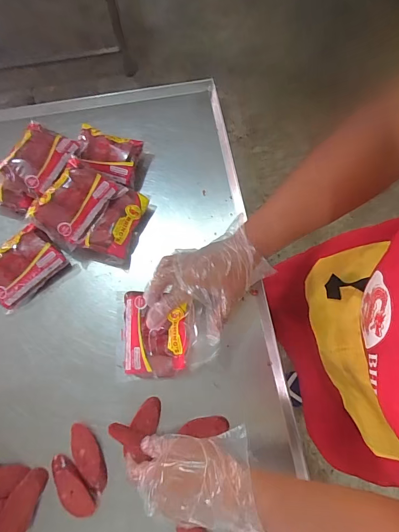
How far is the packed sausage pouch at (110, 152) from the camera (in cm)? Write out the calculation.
Endpoints: (78, 138), (140, 157)
Physical size ≈ 12.6 cm
Apparent size = sqrt((140 - 78)^2 + (157 - 138)^2) = 65 px
Focal length ≈ 340 px
Distance from the camera = focal length * physical size / apparent size = 340 * 12.6 / 65 = 65.9 cm
